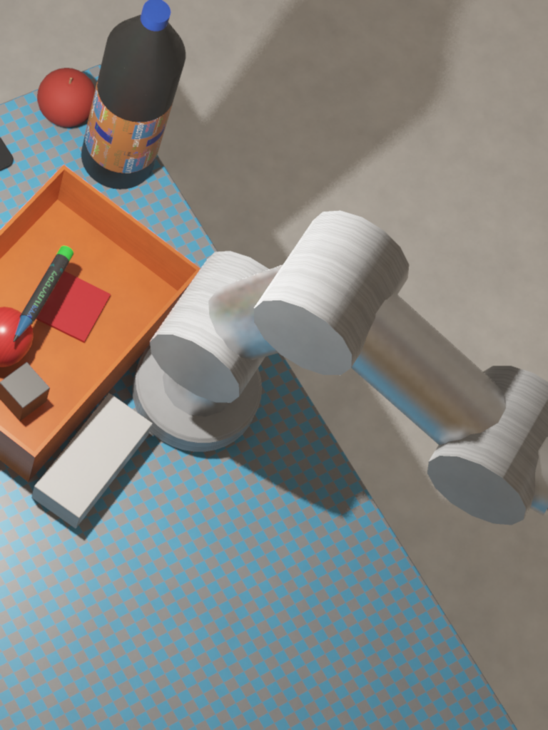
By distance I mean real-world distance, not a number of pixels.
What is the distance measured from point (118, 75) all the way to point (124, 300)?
0.278m

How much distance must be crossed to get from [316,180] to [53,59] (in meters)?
0.449

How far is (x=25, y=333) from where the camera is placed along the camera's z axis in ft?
7.402

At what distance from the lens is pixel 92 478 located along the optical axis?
2.229 m

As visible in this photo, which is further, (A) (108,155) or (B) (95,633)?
(A) (108,155)

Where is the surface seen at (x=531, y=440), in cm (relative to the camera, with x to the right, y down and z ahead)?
(25.3, 7.5, 201.7)

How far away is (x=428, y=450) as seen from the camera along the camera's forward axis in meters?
3.039

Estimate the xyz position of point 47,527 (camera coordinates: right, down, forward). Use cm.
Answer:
(-24.7, 17.7, 223.4)

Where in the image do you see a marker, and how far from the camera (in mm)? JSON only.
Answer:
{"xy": [43, 289], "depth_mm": 2267}

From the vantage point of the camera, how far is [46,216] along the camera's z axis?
2.386 meters

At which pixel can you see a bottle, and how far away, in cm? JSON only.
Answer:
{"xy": [133, 98], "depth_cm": 224.0}

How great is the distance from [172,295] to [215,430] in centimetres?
18.7

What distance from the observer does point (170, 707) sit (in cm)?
217.9

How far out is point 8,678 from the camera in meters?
2.157

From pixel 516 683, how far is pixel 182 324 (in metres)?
1.039

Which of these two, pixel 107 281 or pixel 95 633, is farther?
pixel 107 281

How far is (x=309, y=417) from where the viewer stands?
2.351 m

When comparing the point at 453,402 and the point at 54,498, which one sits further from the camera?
the point at 54,498

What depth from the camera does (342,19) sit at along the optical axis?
3325 millimetres
